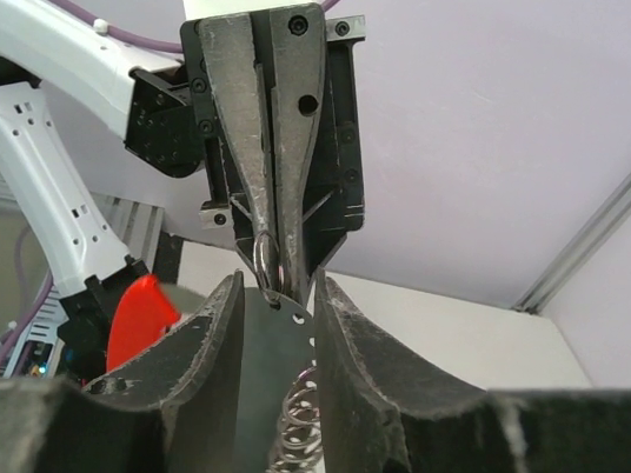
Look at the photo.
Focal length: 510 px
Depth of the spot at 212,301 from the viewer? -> 4.6 inches
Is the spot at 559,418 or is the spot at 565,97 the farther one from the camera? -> The spot at 565,97
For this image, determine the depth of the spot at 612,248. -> 35.4 inches
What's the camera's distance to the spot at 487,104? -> 29.8 inches
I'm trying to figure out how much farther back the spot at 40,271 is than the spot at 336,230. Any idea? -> 15.5 inches
